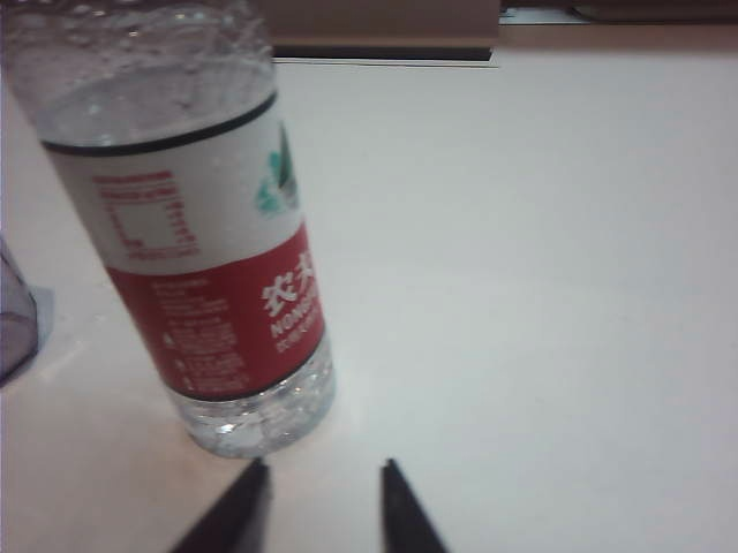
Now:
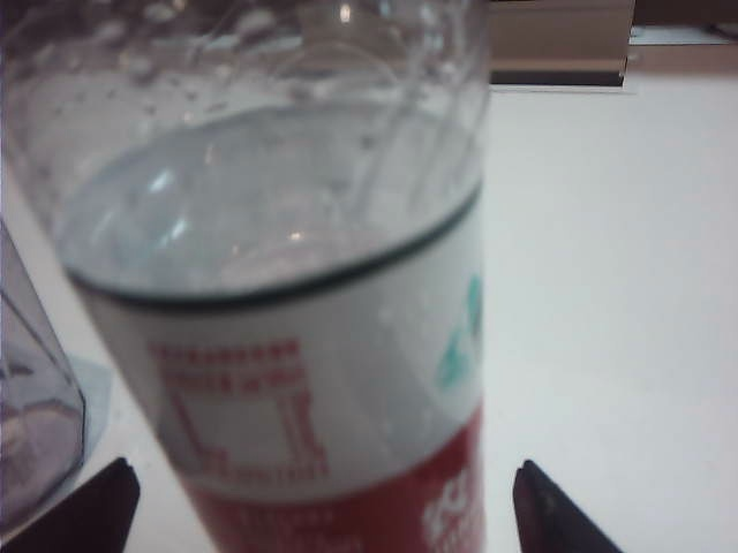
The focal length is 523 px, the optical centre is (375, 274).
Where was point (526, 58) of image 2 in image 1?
[415, 34]
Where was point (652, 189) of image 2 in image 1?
[495, 142]
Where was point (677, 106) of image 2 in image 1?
[530, 77]
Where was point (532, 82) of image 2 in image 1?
[418, 56]
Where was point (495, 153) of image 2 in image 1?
[380, 116]
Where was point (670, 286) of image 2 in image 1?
[493, 209]
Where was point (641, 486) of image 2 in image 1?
[447, 330]
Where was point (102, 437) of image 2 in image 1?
[50, 334]
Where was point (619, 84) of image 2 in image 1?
[488, 59]
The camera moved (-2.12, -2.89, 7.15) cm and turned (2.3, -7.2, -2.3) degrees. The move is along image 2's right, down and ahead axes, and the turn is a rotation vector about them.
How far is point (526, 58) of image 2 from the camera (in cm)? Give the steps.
Same point in image 1: (415, 34)
Lens distortion: small
Without the rotation = (415, 34) rotated by (-2.3, 7.2, 2.3) degrees = (490, 58)
Disparity in x = 490 - 526 = -36 px
Pixels from centre = 490 - 375 = 115 px
Depth = (focal length × move right - pixels from centre × move ahead) / disparity = (523 × (-2.12) - 115 × 7.15) / (-36) = (-1108.76 - 822.25) / (-36) = -1931.01 / (-36) = 53.6 cm
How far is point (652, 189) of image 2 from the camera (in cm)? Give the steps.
Same point in image 1: (495, 142)
Lens distortion: small
Without the rotation = (495, 142) rotated by (-2.3, 7.2, 2.3) degrees = (570, 166)
Disparity in x = 570 - 652 = -82 px
Pixels from centre = 570 - 375 = 195 px
Depth = (focal length × move right - pixels from centre × move ahead) / disparity = (523 × (-2.12) - 195 × 7.15) / (-82) = (-1108.76 - 1394.25) / (-82) = -2503.01 / (-82) = 30.5 cm
